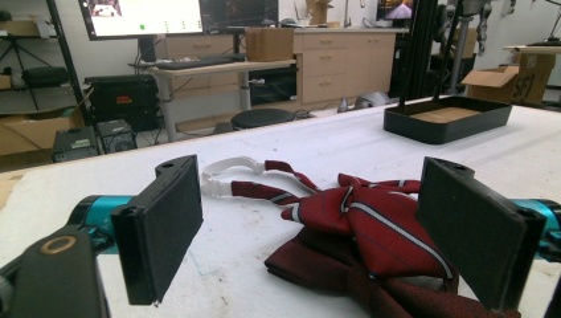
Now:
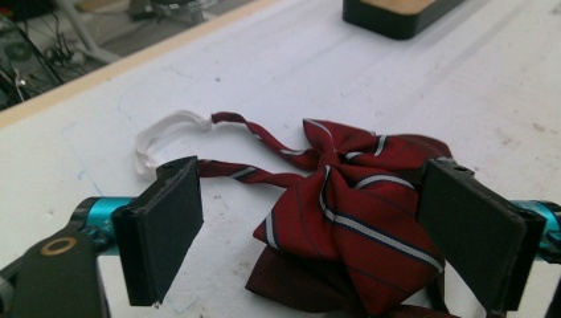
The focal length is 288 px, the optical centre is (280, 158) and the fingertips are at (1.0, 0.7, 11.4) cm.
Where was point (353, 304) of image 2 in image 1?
[358, 271]
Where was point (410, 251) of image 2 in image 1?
[414, 240]
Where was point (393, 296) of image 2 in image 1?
[394, 263]
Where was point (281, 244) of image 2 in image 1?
[302, 219]
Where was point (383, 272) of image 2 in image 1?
[387, 244]
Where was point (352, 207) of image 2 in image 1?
[367, 199]
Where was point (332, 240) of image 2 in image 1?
[347, 220]
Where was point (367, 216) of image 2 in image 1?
[379, 206]
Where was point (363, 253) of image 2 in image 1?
[371, 228]
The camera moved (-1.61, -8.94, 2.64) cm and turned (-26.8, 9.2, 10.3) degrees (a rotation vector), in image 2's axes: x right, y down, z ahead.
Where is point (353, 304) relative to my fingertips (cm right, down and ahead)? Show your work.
In image 1: (358, 271)
Lens distortion: small
Corrected for the turn = (358, 271) rotated by (26.8, -9.2, -10.3) degrees = (312, 120)
Disparity in y = 120 - 304 = -184 px
Pixels from centre = 120 - 158 = -38 px
Depth = (focal length × move down - pixels from centre × move ahead) / disparity = (288 × (-8.94) - (-38) × 2.64) / (-184) = (-2574.72 - (-100.32)) / (-184) = -2474.4 / (-184) = 13.4 cm
Right of the camera = (x - centre x) × depth / focal length = (353 - 280) × 13.4 / 288 = 3.4 cm
Down from the camera = (y - centre y) × depth / focal length = (304 - 158) × 13.4 / 288 = 6.8 cm
Offset = (right, down, depth) - fingertips = (3.4, 6.8, 13.4) - (1.0, 0.7, 11.4) = (2.4, 6.1, 2.0) cm
Would the fingertips close on that exact spot? no
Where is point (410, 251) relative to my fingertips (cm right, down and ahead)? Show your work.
In image 1: (414, 240)
Lens distortion: small
Corrected for the turn = (414, 240) rotated by (26.8, -9.2, -10.3) degrees = (360, 82)
Disparity in y = 82 - 251 = -169 px
Pixels from centre = 82 - 158 = -76 px
Depth = (focal length × move down - pixels from centre × move ahead) / disparity = (288 × (-8.94) - (-76) × 2.64) / (-169) = (-2574.72 - (-200.64)) / (-169) = -2374.08 / (-169) = 14.0 cm
Right of the camera = (x - centre x) × depth / focal length = (410 - 280) × 14.0 / 288 = 6.3 cm
Down from the camera = (y - centre y) × depth / focal length = (251 - 158) × 14.0 / 288 = 4.5 cm
Offset = (right, down, depth) - fingertips = (6.3, 4.5, 14.0) - (1.0, 0.7, 11.4) = (5.3, 3.8, 2.6) cm
Would the fingertips close on that exact spot? no
